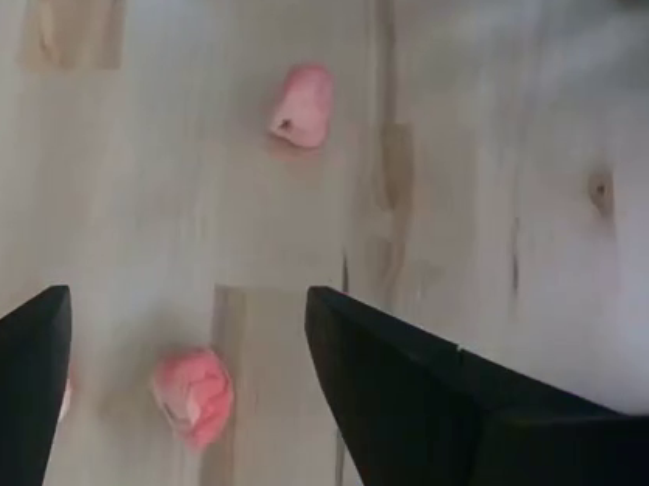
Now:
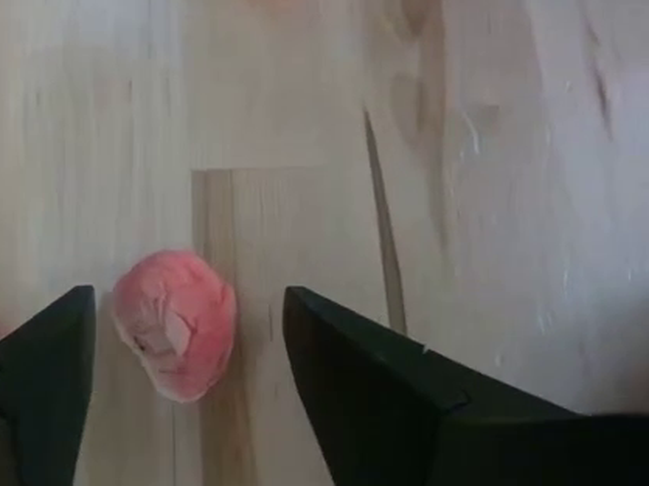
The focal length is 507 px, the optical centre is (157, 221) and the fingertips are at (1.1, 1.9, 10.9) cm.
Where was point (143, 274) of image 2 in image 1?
[176, 367]
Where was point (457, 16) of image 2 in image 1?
[423, 199]
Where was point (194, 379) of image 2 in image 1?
[199, 441]
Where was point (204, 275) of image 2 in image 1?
[214, 375]
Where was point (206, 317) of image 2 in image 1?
[212, 403]
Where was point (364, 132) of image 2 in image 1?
[341, 271]
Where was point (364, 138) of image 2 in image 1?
[340, 275]
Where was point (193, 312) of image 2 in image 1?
[204, 399]
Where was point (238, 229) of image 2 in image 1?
[242, 334]
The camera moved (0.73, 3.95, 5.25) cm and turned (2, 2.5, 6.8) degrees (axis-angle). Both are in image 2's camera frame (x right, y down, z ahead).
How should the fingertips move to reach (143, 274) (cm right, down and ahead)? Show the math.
Same point in image 1: (176, 367)
Lens distortion: small
With the camera's turn undone = (176, 367) rotated by (-2, -2.5, -6.8) degrees = (172, 384)
Shift in y = 384 - 274 = 110 px
Pixels from centre = 384 - 221 = 163 px
Depth = (focal length × move down - pixels from centre × move ahead) / shift = (507 × 3.95 - 163 × 5.25) / 110 = (2002.65 - 855.75) / 110 = 1146.9 / 110 = 10.4 cm
Right of the camera = (x - centre x) × depth / focal length = (143 - 157) × 10.4 / 507 = -0.3 cm
Down from the camera = (y - centre y) × depth / focal length = (274 - 221) × 10.4 / 507 = 1.1 cm
Offset = (right, down, depth) - fingertips = (-0.3, 1.1, 10.4) - (1.1, 1.9, 10.9) = (-1.4, -0.8, -0.5) cm
Between the fingers? yes
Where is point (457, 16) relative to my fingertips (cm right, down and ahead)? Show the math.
Same point in image 1: (423, 199)
Lens distortion: small
With the camera's turn undone = (423, 199) rotated by (-2, -2.5, -6.8) degrees = (392, 188)
Shift in y = 188 - 16 = 172 px
Pixels from centre = 188 - 221 = -33 px
Depth = (focal length × move down - pixels from centre × move ahead) / shift = (507 × 3.95 - (-33) × 5.25) / 172 = (2002.65 - (-173.25)) / 172 = 2175.9 / 172 = 12.7 cm
Right of the camera ≈ 7.7 cm
Down from the camera ≈ -5.2 cm
Offset = (right, down, depth) - fingertips = (7.7, -5.2, 12.7) - (1.1, 1.9, 10.9) = (6.6, -7.1, 1.8) cm
Between the fingers? no
